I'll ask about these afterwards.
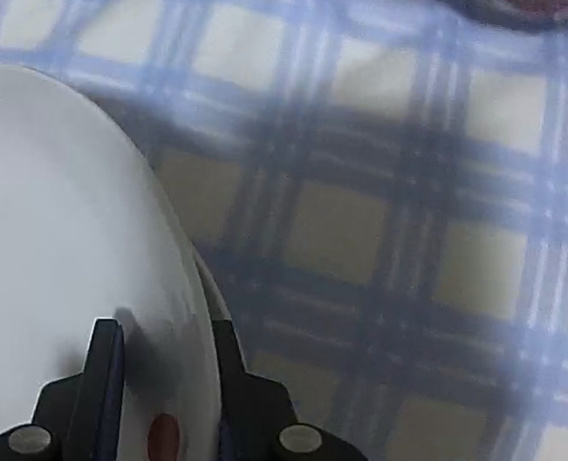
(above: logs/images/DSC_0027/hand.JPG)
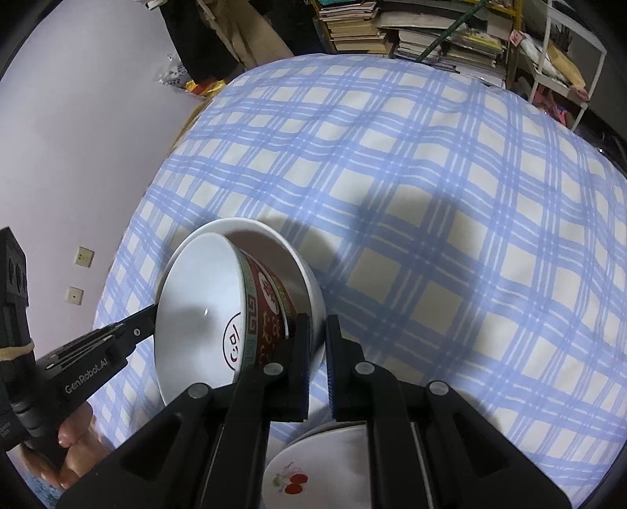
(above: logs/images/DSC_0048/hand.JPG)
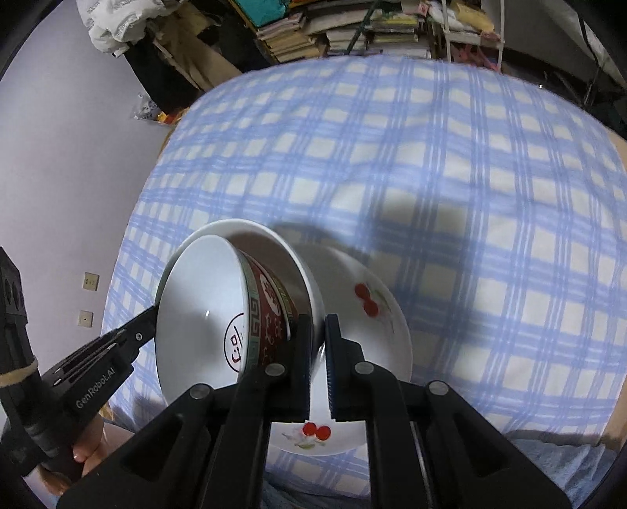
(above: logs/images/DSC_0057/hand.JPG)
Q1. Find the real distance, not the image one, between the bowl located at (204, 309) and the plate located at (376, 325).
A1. 12.6 cm

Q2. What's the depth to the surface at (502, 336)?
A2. 14.8 cm

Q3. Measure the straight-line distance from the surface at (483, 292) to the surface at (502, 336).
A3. 4.2 cm

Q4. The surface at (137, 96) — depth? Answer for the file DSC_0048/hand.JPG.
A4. 62.3 cm

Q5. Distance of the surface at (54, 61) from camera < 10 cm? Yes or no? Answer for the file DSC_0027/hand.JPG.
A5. no

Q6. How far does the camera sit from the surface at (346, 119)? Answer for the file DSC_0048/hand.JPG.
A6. 21.2 cm

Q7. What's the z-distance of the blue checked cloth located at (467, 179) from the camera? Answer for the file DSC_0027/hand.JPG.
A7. 17.5 cm

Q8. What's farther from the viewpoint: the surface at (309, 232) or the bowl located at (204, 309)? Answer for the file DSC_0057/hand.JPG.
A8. the surface at (309, 232)

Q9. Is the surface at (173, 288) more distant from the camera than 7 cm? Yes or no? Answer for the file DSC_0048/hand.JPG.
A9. yes

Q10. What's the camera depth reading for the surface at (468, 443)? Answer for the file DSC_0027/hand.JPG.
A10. 15.5 cm

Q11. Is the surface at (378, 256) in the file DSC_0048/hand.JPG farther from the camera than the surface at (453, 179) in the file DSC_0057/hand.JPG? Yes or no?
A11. no

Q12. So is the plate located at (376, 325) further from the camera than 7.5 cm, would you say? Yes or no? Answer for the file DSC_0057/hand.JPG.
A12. yes

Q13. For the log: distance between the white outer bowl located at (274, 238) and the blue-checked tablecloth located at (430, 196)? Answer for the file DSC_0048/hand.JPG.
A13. 11.7 cm

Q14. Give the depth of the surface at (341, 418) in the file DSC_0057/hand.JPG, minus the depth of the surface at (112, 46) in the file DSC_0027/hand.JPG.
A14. -12.8 cm

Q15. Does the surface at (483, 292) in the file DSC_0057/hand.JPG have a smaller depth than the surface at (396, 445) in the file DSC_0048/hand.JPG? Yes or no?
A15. no

